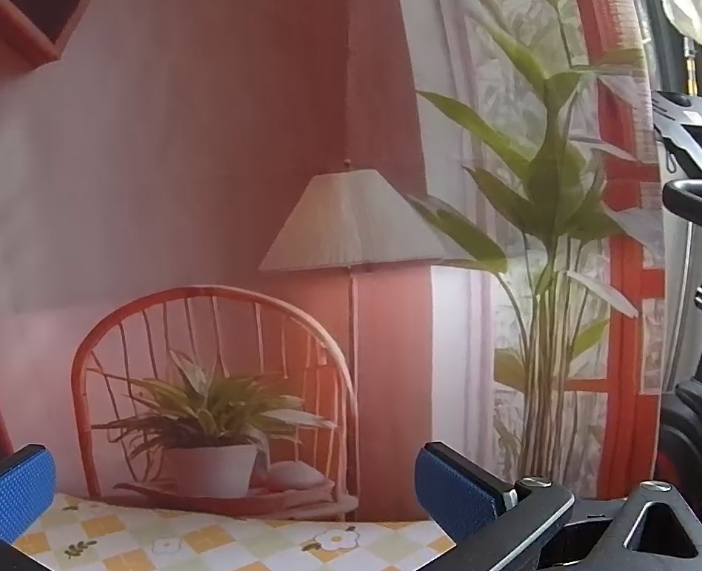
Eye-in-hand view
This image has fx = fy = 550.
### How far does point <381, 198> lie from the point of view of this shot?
roughly 70.1 centimeters

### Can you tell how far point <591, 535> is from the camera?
roughly 8.0 centimeters

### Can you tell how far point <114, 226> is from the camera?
roughly 66.3 centimeters

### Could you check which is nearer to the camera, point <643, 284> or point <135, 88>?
point <135, 88>

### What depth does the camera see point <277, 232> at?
roughly 69.4 centimeters

